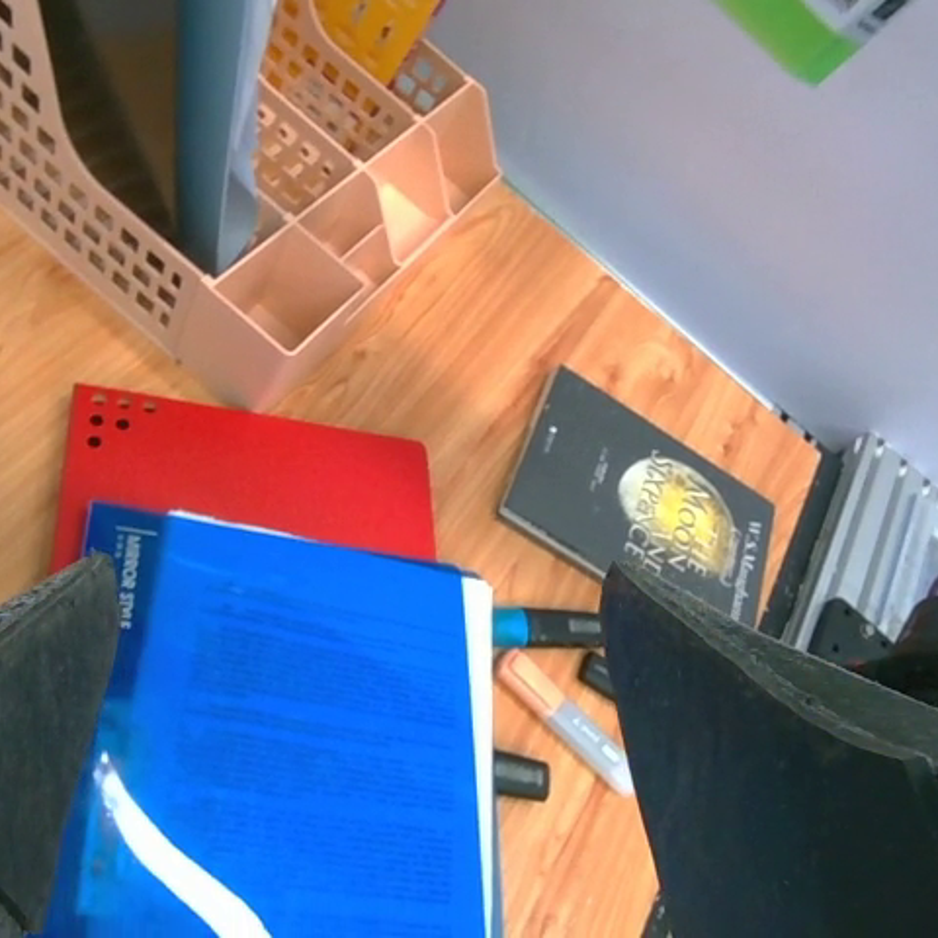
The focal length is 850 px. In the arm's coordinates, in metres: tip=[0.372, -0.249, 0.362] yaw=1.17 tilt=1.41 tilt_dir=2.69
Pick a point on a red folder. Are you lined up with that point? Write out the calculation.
Red folder: at (325, 483)
Spot straight below the gripper: (148, 811)
Gap right in the picture ≈ 0.087 m
Gap up in the picture ≈ 0.204 m
Picture right, in the arm's axes = (cos(yaw), sin(yaw)) = (cos(1.17), sin(1.17)) = (0.390, 0.921)
Picture up, in the arm's axes = (-sin(yaw), cos(yaw)) = (-0.921, 0.390)
Move = gap right * picture right + gap up * picture up = 0.087 * (0.390, 0.921) + 0.204 * (-0.921, 0.390) = (-0.154, 0.160) m
Goal = tip + move = (0.372, -0.249) + (-0.154, 0.160) = (0.218, -0.089) m
Distance to move = sqrt((-0.154)^2 + 0.160^2) = 0.222 m
Lined up (within 0.02 m)? 0.222 >= 0.02, so no
